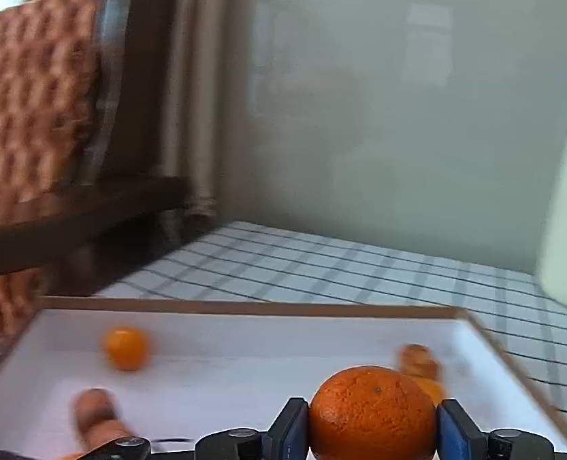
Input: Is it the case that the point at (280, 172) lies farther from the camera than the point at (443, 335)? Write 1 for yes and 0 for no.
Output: 1
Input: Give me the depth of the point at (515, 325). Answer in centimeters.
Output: 45.4
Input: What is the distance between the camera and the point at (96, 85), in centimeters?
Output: 62.1
